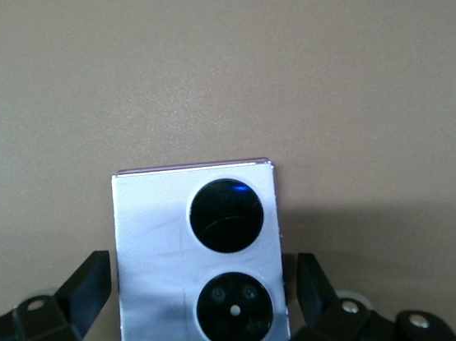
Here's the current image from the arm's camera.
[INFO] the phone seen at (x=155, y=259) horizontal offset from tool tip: left 20 millimetres
